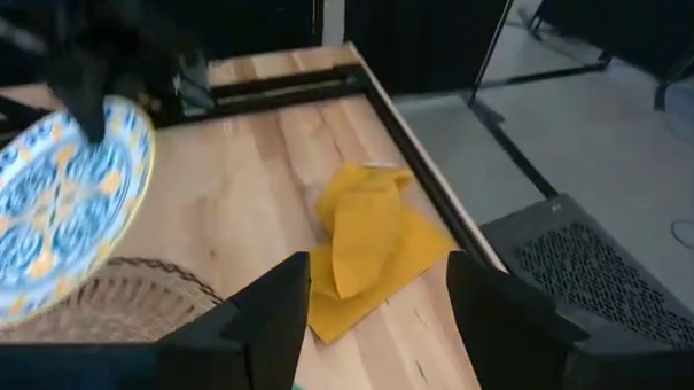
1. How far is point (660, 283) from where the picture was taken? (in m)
0.668
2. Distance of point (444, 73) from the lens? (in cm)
183.8
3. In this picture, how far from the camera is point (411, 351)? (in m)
0.419
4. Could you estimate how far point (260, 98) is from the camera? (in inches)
26.6
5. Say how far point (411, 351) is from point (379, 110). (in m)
0.426
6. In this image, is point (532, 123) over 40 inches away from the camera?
Yes
